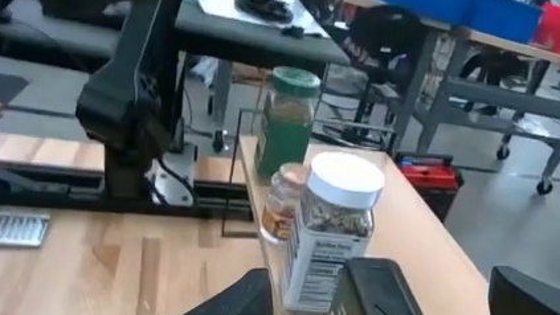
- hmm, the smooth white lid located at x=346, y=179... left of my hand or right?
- Left.
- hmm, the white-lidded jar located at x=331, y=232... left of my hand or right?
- Left.
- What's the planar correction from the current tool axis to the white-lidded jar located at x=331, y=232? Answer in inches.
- Left: 0.7 inches, down: 1.7 inches.
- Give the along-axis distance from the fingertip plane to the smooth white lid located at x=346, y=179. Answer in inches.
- 5.6 inches.
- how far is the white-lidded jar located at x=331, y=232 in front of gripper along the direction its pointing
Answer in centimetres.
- 13.7 centimetres.
